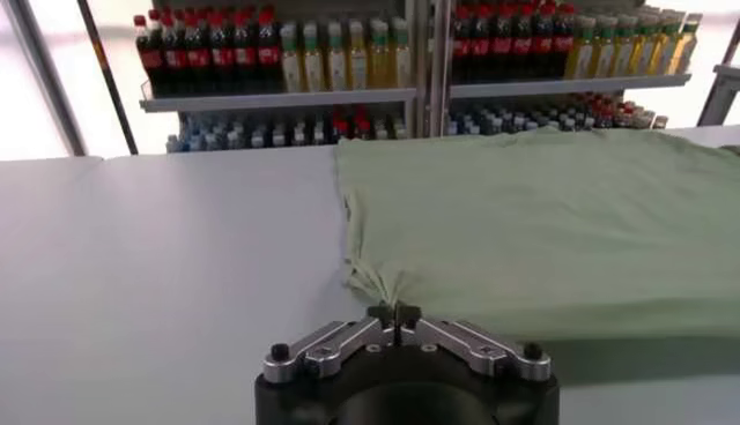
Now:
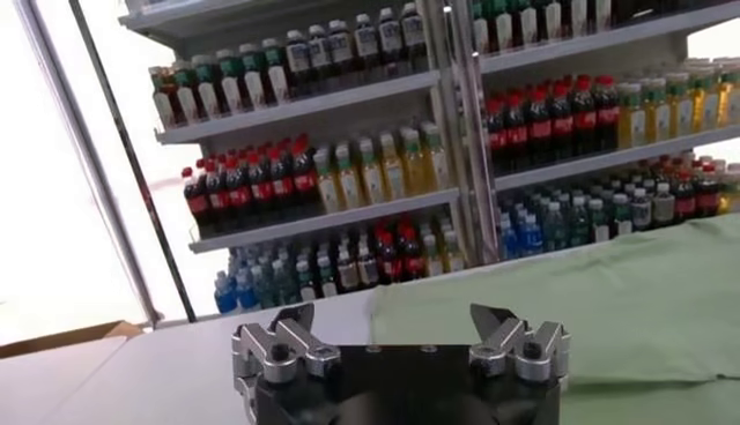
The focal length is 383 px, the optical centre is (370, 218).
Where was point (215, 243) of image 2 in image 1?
[169, 104]
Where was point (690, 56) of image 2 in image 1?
[646, 3]
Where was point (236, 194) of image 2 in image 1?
[195, 55]
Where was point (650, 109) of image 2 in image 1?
[598, 45]
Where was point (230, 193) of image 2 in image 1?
[189, 53]
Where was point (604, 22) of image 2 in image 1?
out of view
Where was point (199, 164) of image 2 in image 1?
[153, 15]
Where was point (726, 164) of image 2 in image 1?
[643, 110]
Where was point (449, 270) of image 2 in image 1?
hidden
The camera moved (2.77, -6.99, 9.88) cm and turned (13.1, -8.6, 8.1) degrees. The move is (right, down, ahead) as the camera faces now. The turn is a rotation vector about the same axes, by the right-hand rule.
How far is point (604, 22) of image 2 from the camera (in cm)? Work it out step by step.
In image 1: out of view, so can't triangulate
Estimated depth ≈ 110.2 cm
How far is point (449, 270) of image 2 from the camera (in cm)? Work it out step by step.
In image 1: hidden, so can't triangulate
Estimated depth ≈ 126.0 cm
